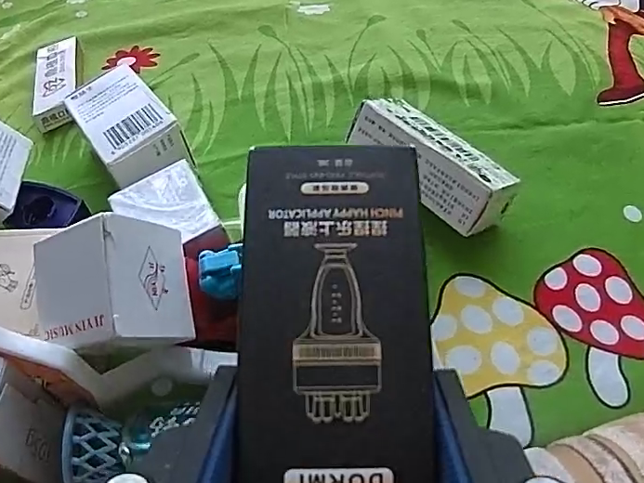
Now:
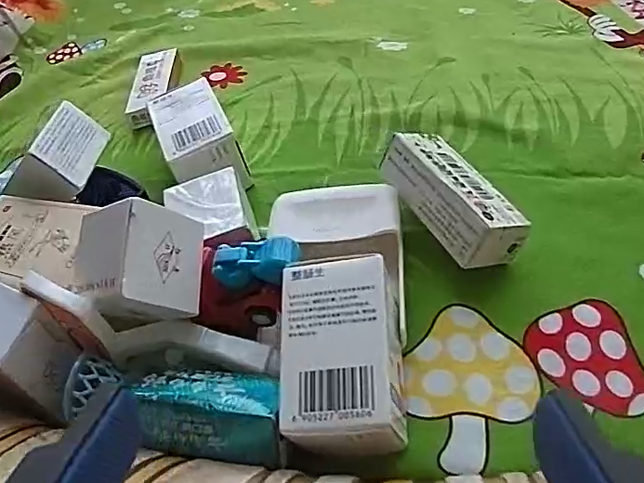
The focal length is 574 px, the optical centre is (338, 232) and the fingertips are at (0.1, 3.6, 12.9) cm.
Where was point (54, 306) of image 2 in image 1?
[26, 361]
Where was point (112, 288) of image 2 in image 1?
[101, 327]
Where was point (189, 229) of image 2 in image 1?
[167, 240]
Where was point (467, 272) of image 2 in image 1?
[467, 239]
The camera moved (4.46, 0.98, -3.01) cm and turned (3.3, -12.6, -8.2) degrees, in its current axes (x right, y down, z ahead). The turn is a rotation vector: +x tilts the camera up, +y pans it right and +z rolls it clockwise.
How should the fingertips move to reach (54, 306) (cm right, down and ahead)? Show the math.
In image 1: (26, 361)
Lens distortion: noticeable, but triangulation still works here
Corrected for the turn = (26, 361) rotated by (-3.3, 12.6, 8.2) degrees = (156, 349)
Parallax in x = 156 - 54 = 102 px
Pixels from centre = 156 - 338 = -182 px
Depth = (focal length * move right - pixels from centre * move ahead) / parallax = (574 * 4.46 - (-182) * (-3.01)) / 102 = (2560.04 - 547.82) / 102 = 2012.22 / 102 = 19.7 cm
Right of the camera ≈ -10.8 cm
Down from the camera ≈ 2.8 cm
From the fingertips = (right, down, depth) - fingertips = (-10.8, 2.8, 19.7) - (0.1, 3.6, 12.9) = (-10.9, -0.8, 6.8) cm
Between the fingers? no
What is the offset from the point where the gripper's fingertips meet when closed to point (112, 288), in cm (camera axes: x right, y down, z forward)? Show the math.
In image 1: (101, 327)
Lens distortion: noticeable, but triangulation still works here
Corrected for the turn = (101, 327) rotated by (-3.3, 12.6, 8.2) degrees = (224, 330)
Parallax in x = 224 - 112 = 112 px
Pixels from centre = 224 - 338 = -114 px
Depth = (focal length * move right - pixels from centre * move ahead) / parallax = (574 * 4.46 - (-114) * (-3.01)) / 112 = (2560.04 - 343.14) / 112 = 2216.9 / 112 = 19.8 cm
Right of the camera ≈ -8.3 cm
Down from the camera ≈ 2.1 cm
From the fingertips = (right, down, depth) - fingertips = (-8.3, 2.1, 19.8) - (0.1, 3.6, 12.9) = (-8.4, -1.5, 6.9) cm
Between the fingers? no
